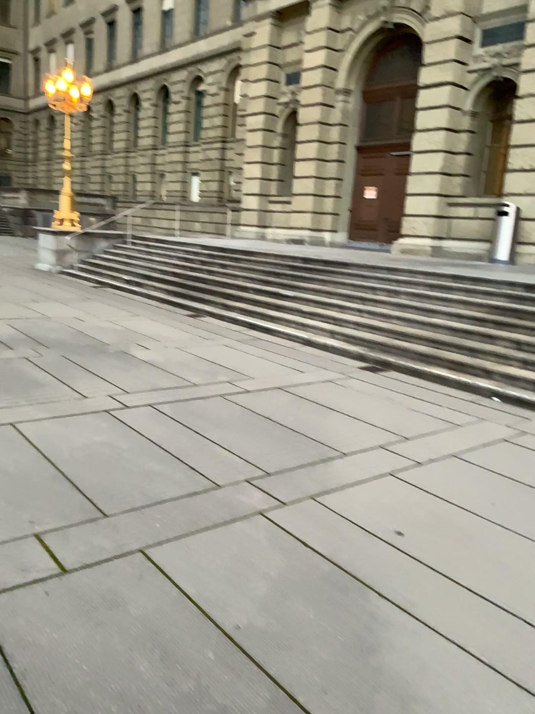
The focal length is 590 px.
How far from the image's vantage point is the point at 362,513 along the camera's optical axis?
3.50 meters

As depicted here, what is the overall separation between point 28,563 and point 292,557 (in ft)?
4.08

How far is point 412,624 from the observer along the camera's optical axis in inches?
98.3

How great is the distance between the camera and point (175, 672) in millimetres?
2109

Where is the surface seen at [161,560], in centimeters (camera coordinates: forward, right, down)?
(281, -50, 100)

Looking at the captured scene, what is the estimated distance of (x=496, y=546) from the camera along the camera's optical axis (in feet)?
10.7

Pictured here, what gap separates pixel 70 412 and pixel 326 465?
82.9 inches

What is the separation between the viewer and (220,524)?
3.21m

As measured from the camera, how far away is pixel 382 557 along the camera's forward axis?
3021mm

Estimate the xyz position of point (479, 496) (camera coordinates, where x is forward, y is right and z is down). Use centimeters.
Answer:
(389, 140, 97)

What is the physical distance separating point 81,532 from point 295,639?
4.14 feet

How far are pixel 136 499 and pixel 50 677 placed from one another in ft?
4.64

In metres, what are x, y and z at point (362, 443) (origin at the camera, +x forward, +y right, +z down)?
(4.72, 0.76, 0.75)

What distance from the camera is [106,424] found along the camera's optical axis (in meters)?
4.61

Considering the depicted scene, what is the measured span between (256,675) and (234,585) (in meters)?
0.55

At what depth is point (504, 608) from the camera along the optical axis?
269 cm

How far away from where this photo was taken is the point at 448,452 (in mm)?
4691
